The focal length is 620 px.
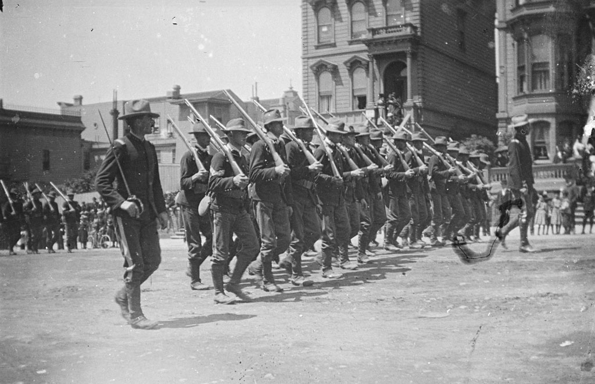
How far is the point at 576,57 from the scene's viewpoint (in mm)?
6879

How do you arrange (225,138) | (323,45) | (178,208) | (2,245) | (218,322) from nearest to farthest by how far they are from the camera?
(218,322) < (225,138) < (323,45) < (2,245) < (178,208)

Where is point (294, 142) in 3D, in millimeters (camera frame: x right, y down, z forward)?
(-44, -685, 8641)

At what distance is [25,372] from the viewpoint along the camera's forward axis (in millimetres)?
4707

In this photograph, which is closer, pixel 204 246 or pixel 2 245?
pixel 204 246

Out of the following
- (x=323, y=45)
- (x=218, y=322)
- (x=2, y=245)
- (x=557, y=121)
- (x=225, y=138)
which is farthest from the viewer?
(x=2, y=245)

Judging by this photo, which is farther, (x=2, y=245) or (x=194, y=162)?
(x=2, y=245)

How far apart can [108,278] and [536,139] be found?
7.14 meters

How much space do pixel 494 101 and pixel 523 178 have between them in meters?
2.29

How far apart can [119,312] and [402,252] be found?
6733 millimetres

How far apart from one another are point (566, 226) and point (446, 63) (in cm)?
376

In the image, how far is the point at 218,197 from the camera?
7.17 meters

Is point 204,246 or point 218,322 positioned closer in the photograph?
point 218,322

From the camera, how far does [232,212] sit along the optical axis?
722 cm

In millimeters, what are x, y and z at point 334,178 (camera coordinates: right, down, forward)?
(543, -202, 9023)

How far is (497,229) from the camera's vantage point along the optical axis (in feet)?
37.6

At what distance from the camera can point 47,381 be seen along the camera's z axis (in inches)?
178

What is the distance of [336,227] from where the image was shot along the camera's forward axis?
9227 mm

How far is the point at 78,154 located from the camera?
753cm

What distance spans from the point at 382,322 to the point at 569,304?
196 cm

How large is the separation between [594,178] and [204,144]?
492cm

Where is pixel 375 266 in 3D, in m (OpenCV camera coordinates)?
(1.27, 1.21, 10.14)

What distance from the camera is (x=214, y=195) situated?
23.6 feet
